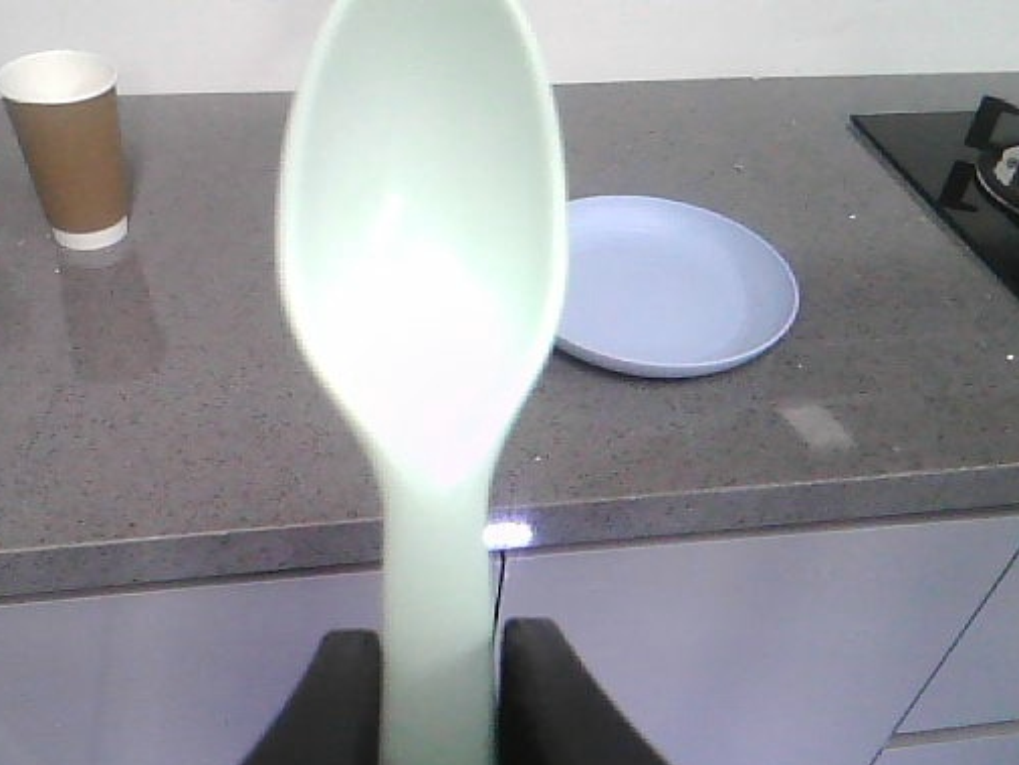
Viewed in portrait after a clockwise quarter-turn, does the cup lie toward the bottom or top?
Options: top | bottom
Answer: top
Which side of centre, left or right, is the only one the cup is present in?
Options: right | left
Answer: left
